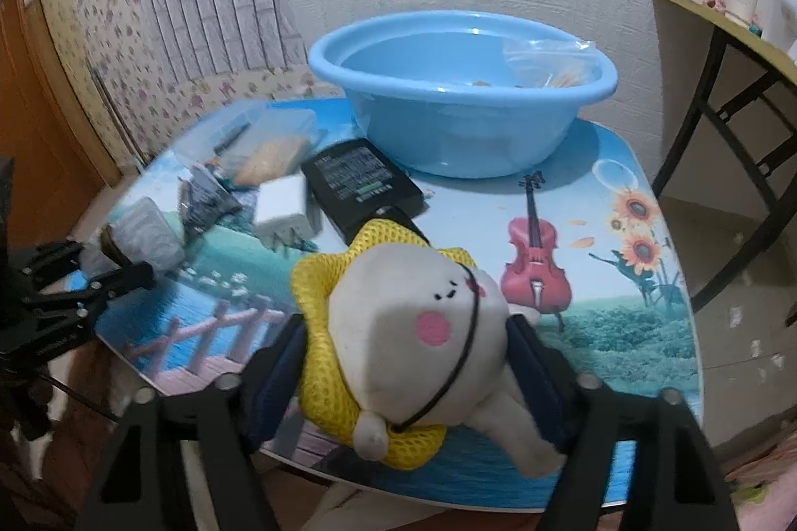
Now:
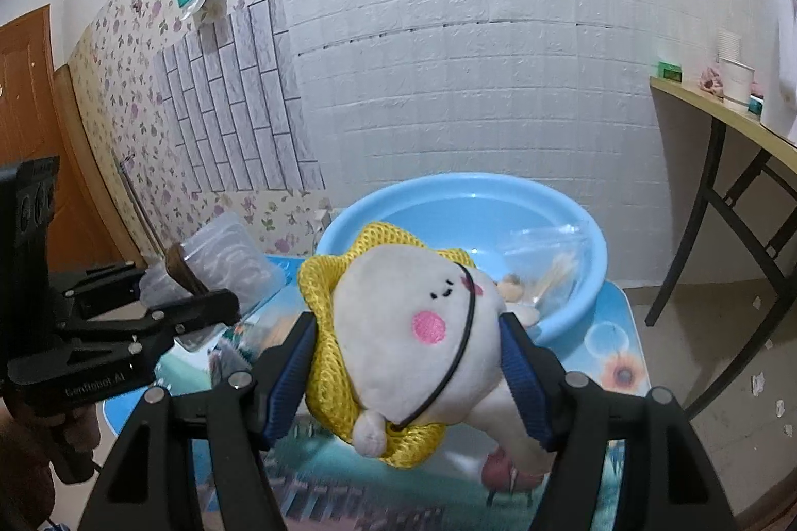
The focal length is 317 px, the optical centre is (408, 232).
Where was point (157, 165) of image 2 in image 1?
[132, 66]
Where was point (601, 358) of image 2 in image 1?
[612, 188]
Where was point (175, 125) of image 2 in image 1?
[152, 20]
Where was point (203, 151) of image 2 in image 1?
[181, 40]
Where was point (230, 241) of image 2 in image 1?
moved
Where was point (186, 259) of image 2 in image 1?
moved
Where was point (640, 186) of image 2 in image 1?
[633, 86]
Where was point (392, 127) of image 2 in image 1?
out of view
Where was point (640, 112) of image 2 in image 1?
[638, 15]
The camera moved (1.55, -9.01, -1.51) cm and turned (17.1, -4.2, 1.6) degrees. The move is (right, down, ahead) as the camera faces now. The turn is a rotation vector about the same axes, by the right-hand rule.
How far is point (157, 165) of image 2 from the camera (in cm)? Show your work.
Same point in image 1: (132, 66)
Lens distortion: too large to triangulate
Estimated depth ~ 103.5 cm
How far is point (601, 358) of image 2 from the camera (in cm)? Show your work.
Same point in image 1: (612, 188)
Lens distortion: too large to triangulate
Estimated depth ~ 23.3 cm
